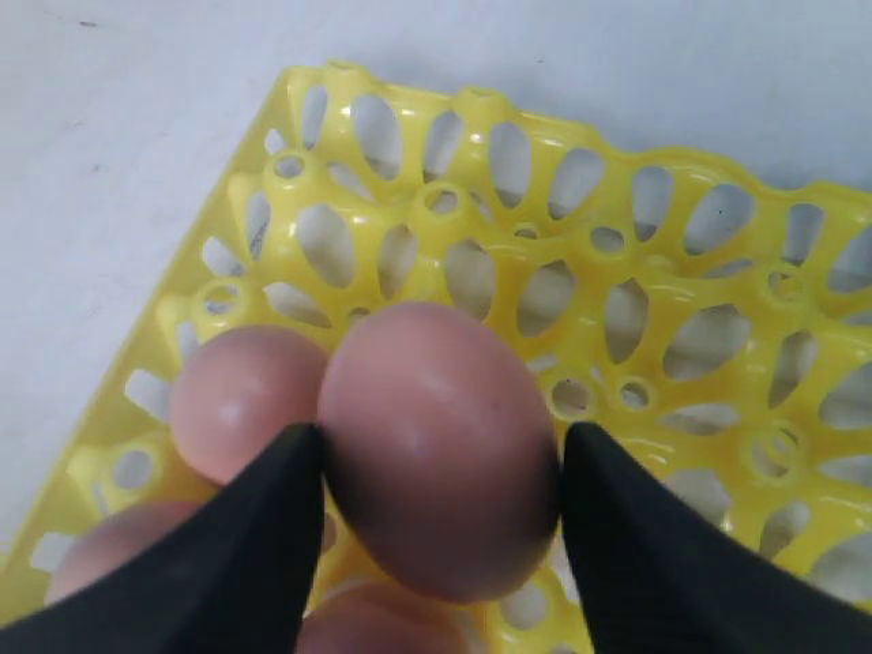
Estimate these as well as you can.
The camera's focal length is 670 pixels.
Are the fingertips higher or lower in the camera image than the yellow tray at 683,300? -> lower
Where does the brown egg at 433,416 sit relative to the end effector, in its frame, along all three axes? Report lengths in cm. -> 0.2cm to the left, then 1.6cm up, then 0.7cm back
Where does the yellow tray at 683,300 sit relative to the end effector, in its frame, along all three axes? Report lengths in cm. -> 7.1cm to the right, then 0.2cm up, then 8.3cm forward
